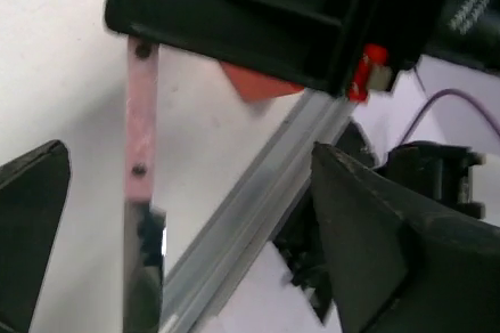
Does the end effector need a leftward or rightward shift to align with the handle at column 142, row 53?

left

What's the approach distance from the fingertips to the handle at column 142, row 53? (in mm)

30

